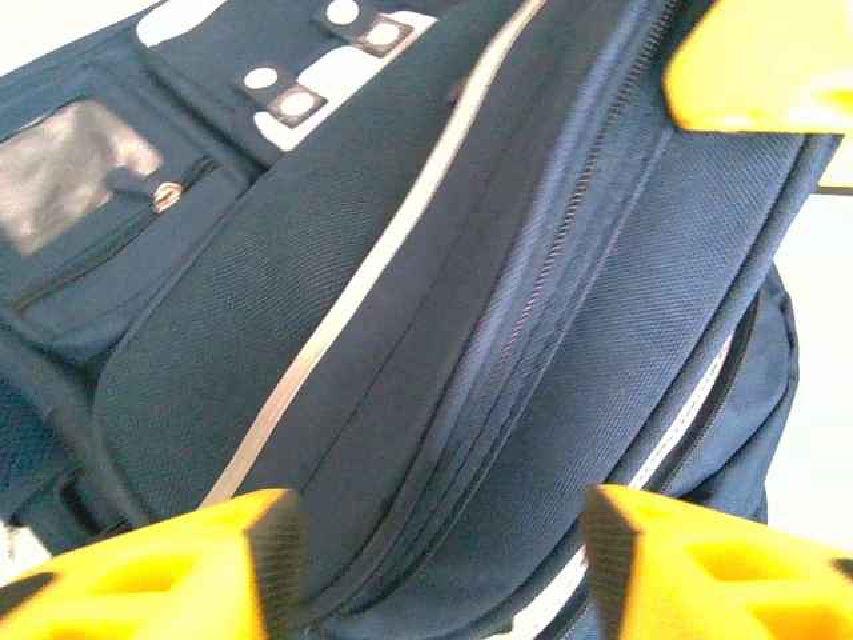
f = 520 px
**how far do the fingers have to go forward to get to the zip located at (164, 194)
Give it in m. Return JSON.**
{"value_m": 0.178}

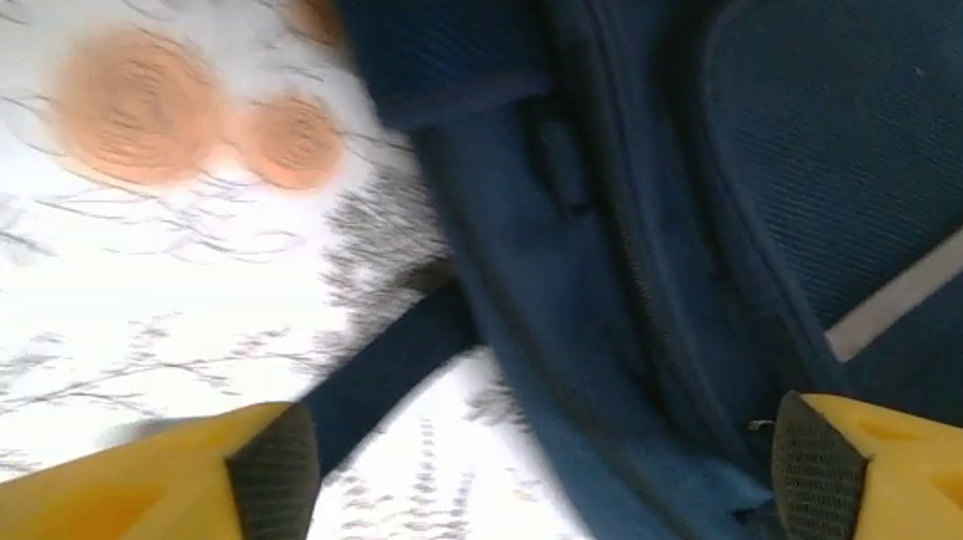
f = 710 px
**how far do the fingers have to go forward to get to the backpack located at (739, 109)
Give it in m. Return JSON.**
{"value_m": 0.116}

